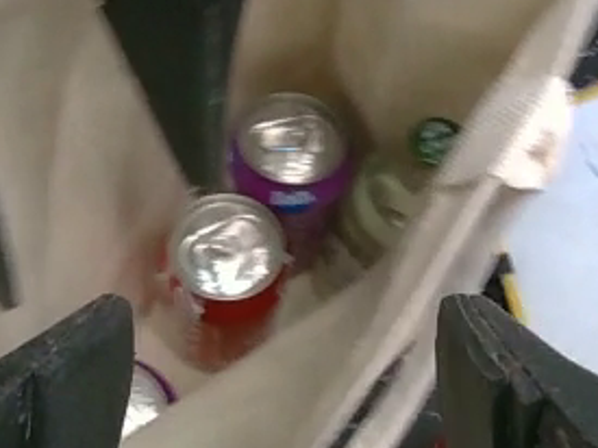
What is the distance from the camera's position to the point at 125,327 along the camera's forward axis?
0.471ft

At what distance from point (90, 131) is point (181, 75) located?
0.152 meters

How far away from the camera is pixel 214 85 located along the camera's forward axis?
265 millimetres

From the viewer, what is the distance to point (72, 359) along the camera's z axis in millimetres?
112

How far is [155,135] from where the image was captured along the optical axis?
1.485 ft

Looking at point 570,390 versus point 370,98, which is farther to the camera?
point 370,98

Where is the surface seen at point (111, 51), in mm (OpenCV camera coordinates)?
(-84, -78, 386)

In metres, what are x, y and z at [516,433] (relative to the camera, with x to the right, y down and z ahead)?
(0.024, 0.023, 0.094)

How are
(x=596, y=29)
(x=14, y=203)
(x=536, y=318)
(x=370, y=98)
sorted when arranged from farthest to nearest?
(x=596, y=29)
(x=536, y=318)
(x=370, y=98)
(x=14, y=203)

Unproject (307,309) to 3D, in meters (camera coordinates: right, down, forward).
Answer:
(0.005, 0.050, 0.499)

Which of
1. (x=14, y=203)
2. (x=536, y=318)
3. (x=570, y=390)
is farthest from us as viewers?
(x=536, y=318)

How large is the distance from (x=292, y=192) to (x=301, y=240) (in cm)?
4.1

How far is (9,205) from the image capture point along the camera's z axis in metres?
0.375

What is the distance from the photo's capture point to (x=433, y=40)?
0.342m

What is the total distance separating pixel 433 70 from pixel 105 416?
10.37 inches

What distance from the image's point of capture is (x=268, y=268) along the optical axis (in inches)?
15.94

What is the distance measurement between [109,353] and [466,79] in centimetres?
25.2

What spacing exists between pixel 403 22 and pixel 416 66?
0.026 metres

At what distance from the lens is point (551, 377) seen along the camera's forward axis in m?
0.101

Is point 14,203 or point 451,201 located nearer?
point 451,201

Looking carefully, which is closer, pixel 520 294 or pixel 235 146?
pixel 235 146

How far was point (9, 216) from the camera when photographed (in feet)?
1.235

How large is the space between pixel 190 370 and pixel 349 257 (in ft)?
0.358
